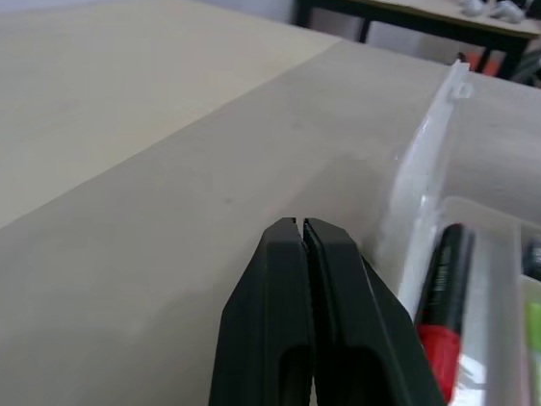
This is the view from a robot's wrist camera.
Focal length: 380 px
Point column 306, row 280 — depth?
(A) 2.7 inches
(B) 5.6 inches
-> (A) 2.7 inches
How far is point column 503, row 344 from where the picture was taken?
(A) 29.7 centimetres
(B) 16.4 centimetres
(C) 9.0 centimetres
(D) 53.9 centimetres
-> (B) 16.4 centimetres
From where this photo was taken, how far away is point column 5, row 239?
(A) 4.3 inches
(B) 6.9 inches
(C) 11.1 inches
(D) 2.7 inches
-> (B) 6.9 inches
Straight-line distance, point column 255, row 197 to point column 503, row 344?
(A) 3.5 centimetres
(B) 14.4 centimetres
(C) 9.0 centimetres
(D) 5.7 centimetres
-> (B) 14.4 centimetres
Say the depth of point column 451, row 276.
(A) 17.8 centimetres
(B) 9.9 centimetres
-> (A) 17.8 centimetres
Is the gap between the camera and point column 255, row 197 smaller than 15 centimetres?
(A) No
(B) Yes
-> (A) No
